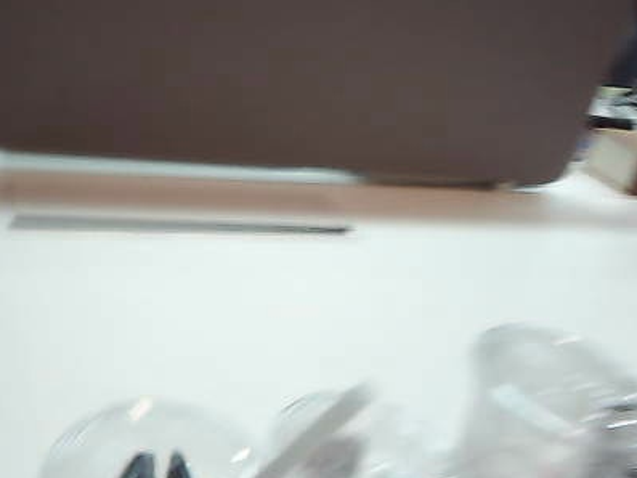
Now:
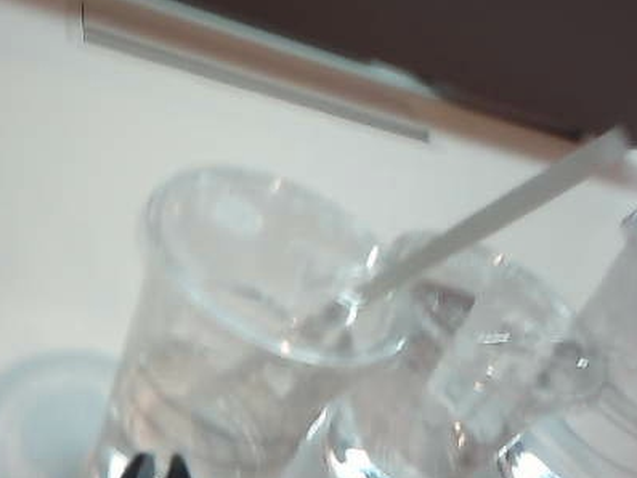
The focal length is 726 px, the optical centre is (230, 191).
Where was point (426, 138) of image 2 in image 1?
[344, 233]
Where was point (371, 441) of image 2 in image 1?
out of view
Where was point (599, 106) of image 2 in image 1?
[505, 156]
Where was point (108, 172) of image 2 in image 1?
[48, 369]
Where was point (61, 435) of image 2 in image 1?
out of view
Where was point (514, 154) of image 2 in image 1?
[435, 223]
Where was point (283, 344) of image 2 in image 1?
out of view
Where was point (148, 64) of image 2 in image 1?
[76, 236]
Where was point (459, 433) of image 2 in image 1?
out of view
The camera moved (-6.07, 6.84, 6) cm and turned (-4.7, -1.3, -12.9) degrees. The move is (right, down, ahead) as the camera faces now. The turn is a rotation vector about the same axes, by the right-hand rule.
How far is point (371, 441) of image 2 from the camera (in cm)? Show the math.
Match in image 1: out of view, so can't triangulate
Depth by eye ≈ 31.1 cm
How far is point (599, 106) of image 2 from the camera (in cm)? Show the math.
Match in image 1: (505, 156)
Lens distortion: small
With the camera's turn undone = (505, 156) rotated by (4.7, 1.3, 12.9) degrees = (533, 161)
Shift in x = 533 − 599 = -66 px
Pixels from centre = 533 − 230 = 303 px
Depth = (focal length × move right − pixels from centre × move ahead) / shift = (726 × (-6.07) − 303 × 6) / (-66) = (-4406.82 − 1818) / (-66) = -6224.82 / (-66) = 94.3 cm
